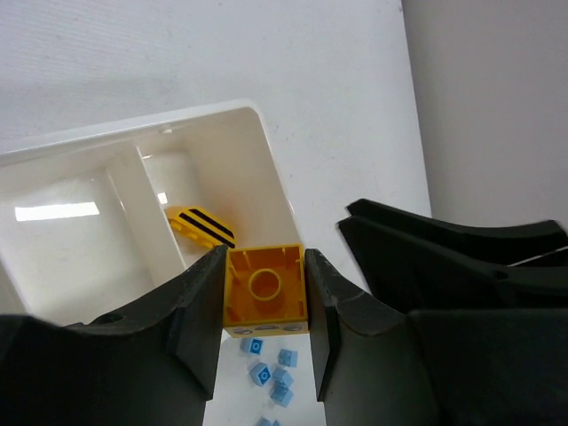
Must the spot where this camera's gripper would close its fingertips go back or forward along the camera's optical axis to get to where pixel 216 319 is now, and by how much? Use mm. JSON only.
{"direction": "back", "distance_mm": 35}

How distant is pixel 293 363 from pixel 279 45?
363 millimetres

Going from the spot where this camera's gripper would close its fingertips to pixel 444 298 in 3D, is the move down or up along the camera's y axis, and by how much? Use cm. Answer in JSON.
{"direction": "down", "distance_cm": 2.5}

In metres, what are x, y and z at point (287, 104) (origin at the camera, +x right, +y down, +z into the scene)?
(0.001, -0.135, 0.412)

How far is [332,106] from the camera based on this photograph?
47.2 cm

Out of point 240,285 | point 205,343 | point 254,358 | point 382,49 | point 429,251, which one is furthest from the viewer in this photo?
point 382,49

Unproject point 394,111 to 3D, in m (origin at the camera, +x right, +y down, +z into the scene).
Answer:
(0.187, -0.184, 0.595)

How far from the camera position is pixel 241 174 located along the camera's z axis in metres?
0.285

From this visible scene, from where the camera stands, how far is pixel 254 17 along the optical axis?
38.7 cm

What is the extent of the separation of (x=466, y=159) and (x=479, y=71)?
0.155 metres

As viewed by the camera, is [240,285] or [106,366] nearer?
[106,366]

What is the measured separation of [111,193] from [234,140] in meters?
0.102

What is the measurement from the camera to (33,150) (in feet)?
0.524

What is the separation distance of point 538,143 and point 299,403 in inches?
21.60

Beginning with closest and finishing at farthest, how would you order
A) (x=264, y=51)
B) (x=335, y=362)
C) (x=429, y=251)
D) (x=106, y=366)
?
(x=106, y=366)
(x=335, y=362)
(x=429, y=251)
(x=264, y=51)

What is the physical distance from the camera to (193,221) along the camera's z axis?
0.282 m

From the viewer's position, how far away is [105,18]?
0.275m

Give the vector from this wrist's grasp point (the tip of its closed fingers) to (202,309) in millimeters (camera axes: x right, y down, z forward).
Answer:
(-17, 9, -53)

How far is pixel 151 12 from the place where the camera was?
0.303 m

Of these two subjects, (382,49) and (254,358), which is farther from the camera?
(382,49)

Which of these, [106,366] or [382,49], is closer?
[106,366]

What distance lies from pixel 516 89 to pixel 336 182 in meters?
0.378

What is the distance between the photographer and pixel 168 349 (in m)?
0.068

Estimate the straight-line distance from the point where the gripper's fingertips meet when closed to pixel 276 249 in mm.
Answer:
10

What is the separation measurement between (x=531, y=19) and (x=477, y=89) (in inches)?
4.76

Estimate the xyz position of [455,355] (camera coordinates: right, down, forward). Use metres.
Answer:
(0.016, 0.013, 0.032)

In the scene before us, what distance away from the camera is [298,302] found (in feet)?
0.431
